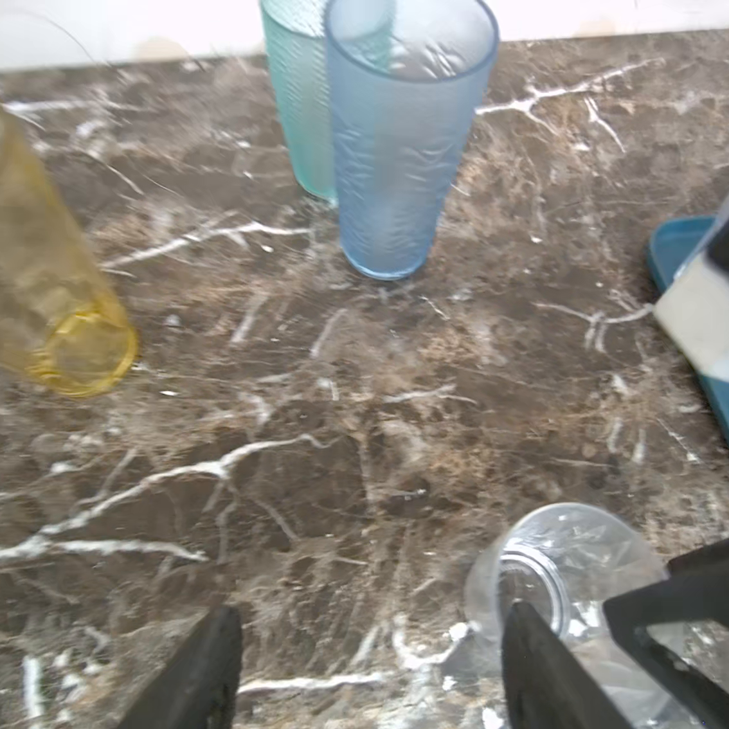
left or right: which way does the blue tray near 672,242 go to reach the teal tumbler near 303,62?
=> Left.
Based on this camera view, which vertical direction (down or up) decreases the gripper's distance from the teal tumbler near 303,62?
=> Up.
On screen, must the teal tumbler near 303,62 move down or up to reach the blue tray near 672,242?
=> Down.
